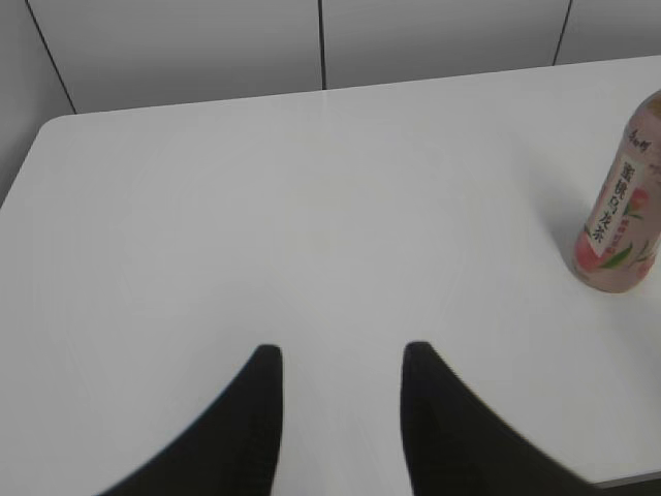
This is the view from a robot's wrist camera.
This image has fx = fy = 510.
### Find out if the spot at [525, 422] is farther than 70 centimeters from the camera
No.

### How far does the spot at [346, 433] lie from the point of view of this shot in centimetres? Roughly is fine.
37 centimeters.

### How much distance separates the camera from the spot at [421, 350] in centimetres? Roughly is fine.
11 centimeters.

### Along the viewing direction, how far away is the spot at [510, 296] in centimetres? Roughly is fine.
46 centimeters.

